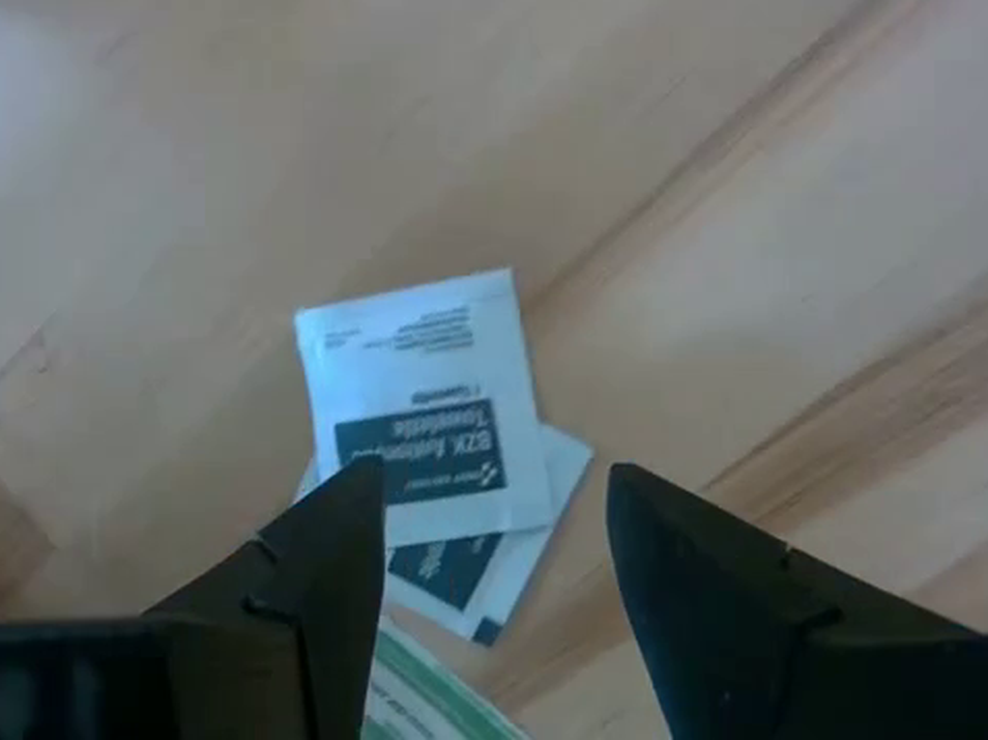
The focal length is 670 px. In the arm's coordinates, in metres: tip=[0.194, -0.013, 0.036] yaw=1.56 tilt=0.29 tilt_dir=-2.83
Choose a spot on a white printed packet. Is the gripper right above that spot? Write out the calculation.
White printed packet: pixel (411, 353)
Where the gripper would land: (506, 445)
Error right in the image ~ -0.021 m
Error up in the image ~ 0.020 m
Image right, in the arm's axes = (cos(yaw), sin(yaw)) = (cos(1.56), sin(1.56)) = (0.011, 1.000)
Image up, in the arm's axes = (-sin(yaw), cos(yaw)) = (-1.000, 0.011)
Move = error right * image right + error up * image up = -0.021 * (0.011, 1.000) + 0.020 * (-1.000, 0.011) = (-0.020, -0.021) m
Target = tip + move = (0.194, -0.013) + (-0.020, -0.021) = (0.174, -0.034) m
Length of the move = sqrt((-0.020)**2 + (-0.021)**2) = 0.029 m
Lined up (within 0.02 m)? 0.029 >= 0.02, so no
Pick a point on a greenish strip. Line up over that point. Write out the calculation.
Greenish strip: pixel (440, 687)
Where the gripper would land: (506, 445)
Error right in the image ~ -0.015 m
Error up in the image ~ -0.060 m
Image right, in the arm's axes = (cos(yaw), sin(yaw)) = (cos(1.56), sin(1.56)) = (0.011, 1.000)
Image up, in the arm's axes = (-sin(yaw), cos(yaw)) = (-1.000, 0.011)
Move = error right * image right + error up * image up = -0.015 * (0.011, 1.000) + (-0.060) * (-1.000, 0.011) = (0.060, -0.016) m
Target = tip + move = (0.194, -0.013) + (0.060, -0.016) = (0.254, -0.029) m
Length of the move = sqrt(0.060**2 + (-0.016)**2) = 0.062 m
Already lined up (within 0.02 m)? 0.062 >= 0.02, so no
